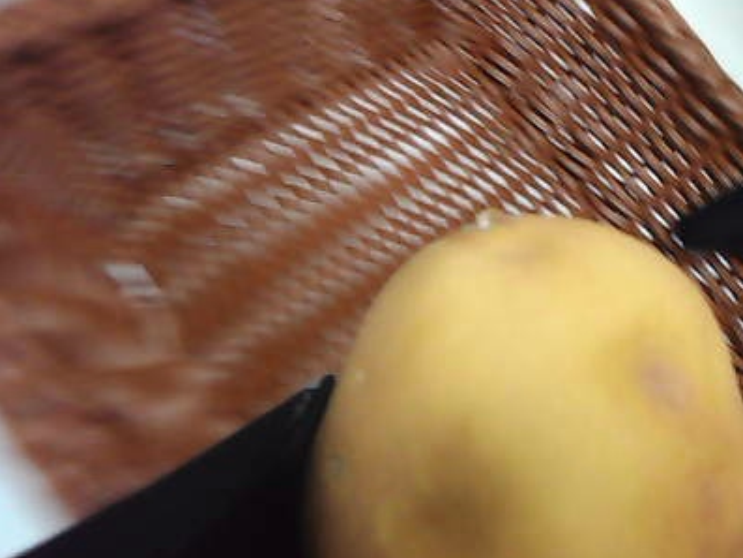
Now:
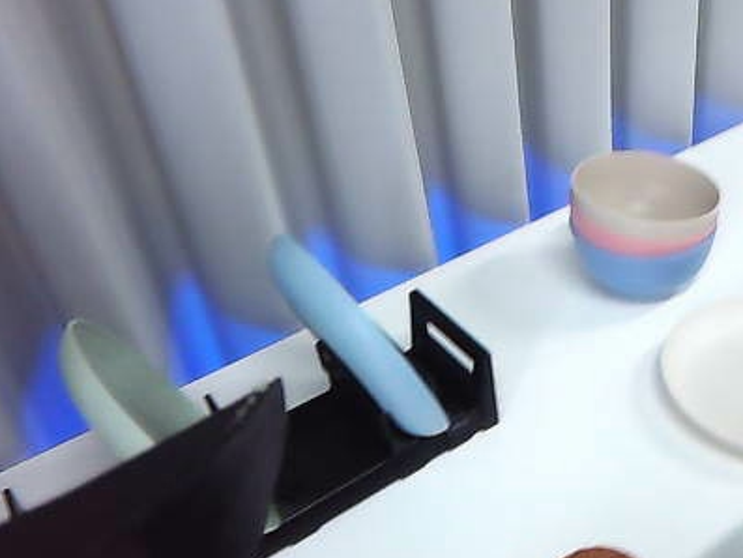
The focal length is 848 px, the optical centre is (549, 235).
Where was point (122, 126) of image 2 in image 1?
out of view
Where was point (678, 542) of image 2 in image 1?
hidden
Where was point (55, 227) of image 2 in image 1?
out of view
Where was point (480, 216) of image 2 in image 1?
out of view
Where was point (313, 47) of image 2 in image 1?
out of view
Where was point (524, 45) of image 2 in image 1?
out of view
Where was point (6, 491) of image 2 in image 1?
out of view
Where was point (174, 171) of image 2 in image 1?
out of view
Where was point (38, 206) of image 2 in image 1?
out of view
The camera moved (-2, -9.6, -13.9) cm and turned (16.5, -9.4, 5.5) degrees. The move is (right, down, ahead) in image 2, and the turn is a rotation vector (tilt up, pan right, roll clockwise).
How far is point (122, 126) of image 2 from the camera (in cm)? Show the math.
Match in image 1: out of view, so can't triangulate
Depth by eye ≈ 70.0 cm
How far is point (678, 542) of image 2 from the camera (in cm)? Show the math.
Match in image 1: hidden, so can't triangulate
Depth by eye ≈ 62.6 cm
